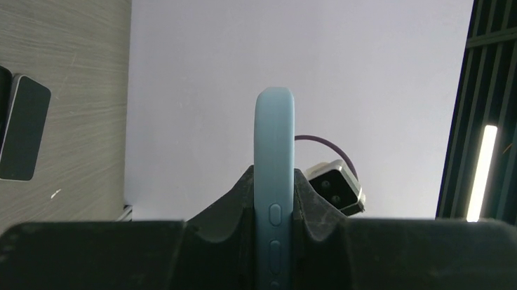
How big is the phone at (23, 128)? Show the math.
Real size ≈ 14.5 cm
Edge pixels: (14, 180), (33, 80)
Size in pixels = sqrt((33 - 14)^2 + (180 - 80)^2) = 102 px
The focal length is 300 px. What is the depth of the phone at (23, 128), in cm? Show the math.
Distance = focal length * real size / size in pixels = 300 * 14.5 / 102 = 42.6 cm
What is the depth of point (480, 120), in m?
2.387
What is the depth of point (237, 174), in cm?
88.3
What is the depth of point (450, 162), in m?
2.657
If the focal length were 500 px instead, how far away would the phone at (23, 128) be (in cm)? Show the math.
Distance = focal length * real size / size in pixels = 500 * 14.5 / 102 = 71.1 cm
